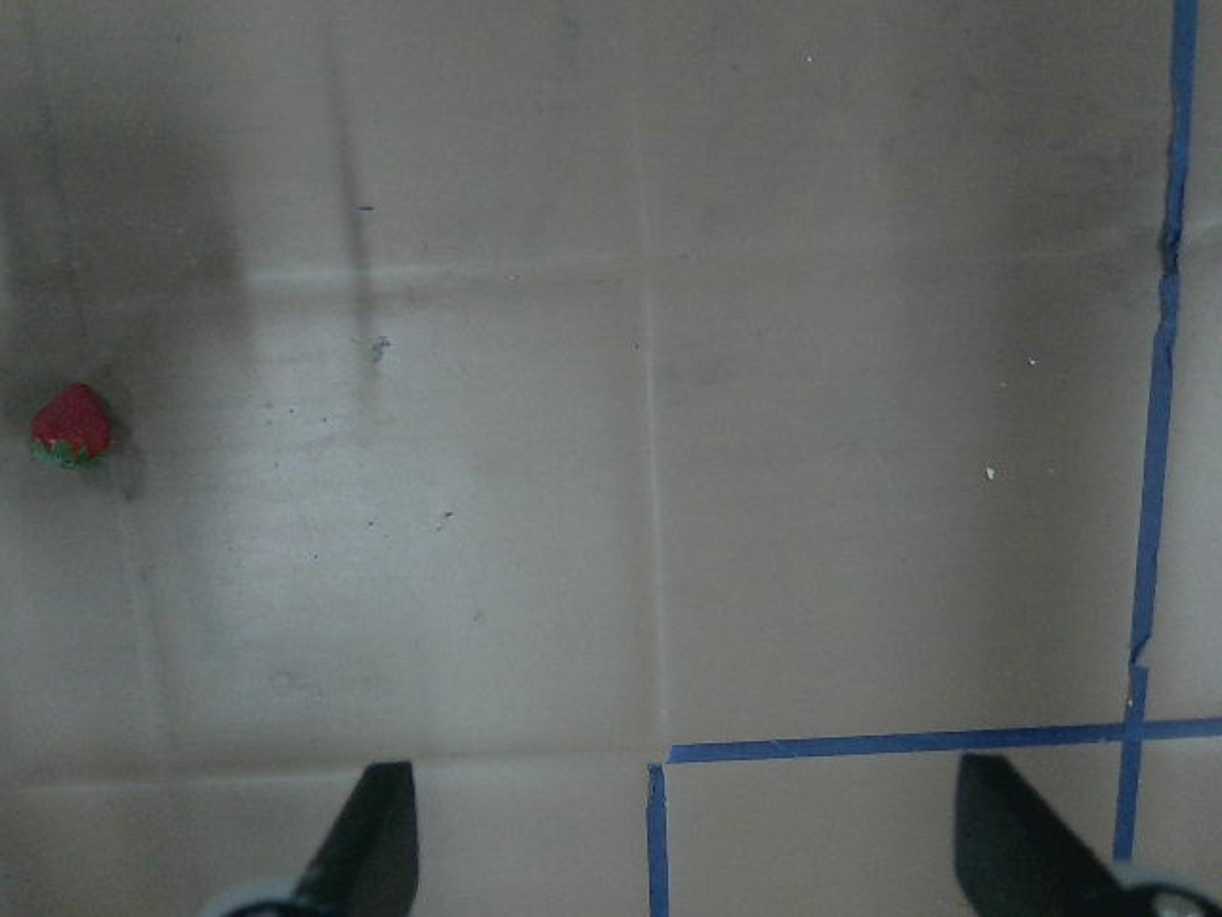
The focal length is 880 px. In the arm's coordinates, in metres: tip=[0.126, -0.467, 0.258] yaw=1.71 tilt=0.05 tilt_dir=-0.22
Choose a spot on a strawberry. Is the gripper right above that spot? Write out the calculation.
Strawberry: pixel (69, 430)
Where the gripper would land: (652, 504)
Gap right in the image ≈ -0.260 m
Gap up in the image ≈ 0.041 m
Image right, in the arm's axes = (cos(yaw), sin(yaw)) = (cos(1.71), sin(1.71)) = (-0.139, 0.990)
Image up, in the arm's axes = (-sin(yaw), cos(yaw)) = (-0.990, -0.139)
Move = gap right × image right + gap up × image up = -0.260 × (-0.139, 0.990) + 0.041 × (-0.990, -0.139) = (-0.004, -0.263) m
Target = tip + move = (0.126, -0.467) + (-0.004, -0.263) = (0.122, -0.730) m
Distance to move = √((-0.004)² + (-0.263)²) = 0.263 m
Lined up (within 0.02 m)? 0.263 ≥ 0.02, so no
